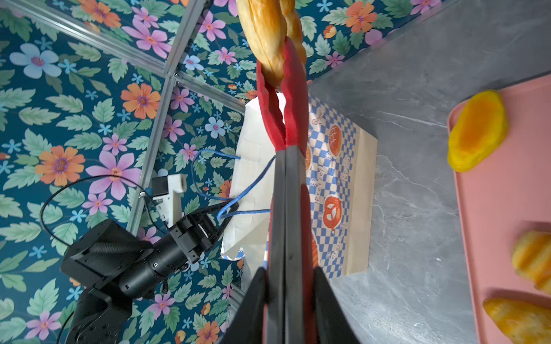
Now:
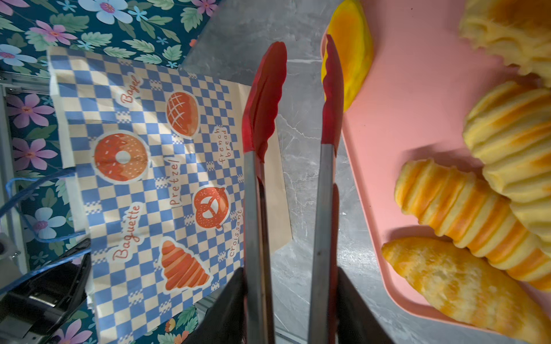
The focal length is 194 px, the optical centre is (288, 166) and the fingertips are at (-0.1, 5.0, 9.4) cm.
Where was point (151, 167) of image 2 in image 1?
[310, 169]
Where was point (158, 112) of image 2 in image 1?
[325, 135]
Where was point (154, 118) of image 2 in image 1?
[322, 138]
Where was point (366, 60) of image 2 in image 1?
[501, 138]
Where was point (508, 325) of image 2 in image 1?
out of view
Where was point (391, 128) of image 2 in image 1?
[512, 198]
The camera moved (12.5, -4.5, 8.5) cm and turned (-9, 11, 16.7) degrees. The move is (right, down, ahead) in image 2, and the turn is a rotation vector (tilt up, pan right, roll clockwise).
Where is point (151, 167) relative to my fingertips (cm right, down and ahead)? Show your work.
Match in image 1: (310, 169)
Lens distortion: small
Corrected for the turn = (310, 169) rotated by (9, -11, -16.7) degrees = (269, 138)
Parallax in x = 269 − 151 = 118 px
Pixels from centre = 269 − 288 = -19 px
Depth = (focal length × move right − pixels from centre × move ahead) / parallax = (194 × 12.5 − (-19) × 8.5) / 118 = (2425 − (-161.5)) / 118 = 2586.5 / 118 = 21.9 cm
Right of the camera ≈ -15.7 cm
Down from the camera ≈ 0.1 cm
From the fingertips = (right, down, depth) − fingertips = (-15.7, 0.1, 21.9) − (-0.1, 5.0, 9.4) = (-15.6, -4.9, 12.5) cm
If I closed now, would that point be between the fingertips? no
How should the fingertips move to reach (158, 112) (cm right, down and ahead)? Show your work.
Match in image 1: (325, 135)
Lens distortion: small
Corrected for the turn = (325, 135) rotated by (9, -11, -16.7) degrees = (273, 99)
Parallax in x = 273 − 158 = 115 px
Pixels from centre = 273 − 288 = -15 px
Depth = (focal length × move right − pixels from centre × move ahead) / parallax = (194 × 12.5 − (-15) × 8.5) / 115 = (2425 − (-127.5)) / 115 = 2552.5 / 115 = 22.2 cm
Right of the camera ≈ -15.0 cm
Down from the camera ≈ -5.8 cm
From the fingertips = (right, down, depth) − fingertips = (-15.0, -5.8, 22.2) − (-0.1, 5.0, 9.4) = (-14.9, -10.8, 12.8) cm
If I closed now, would that point be between the fingertips? no
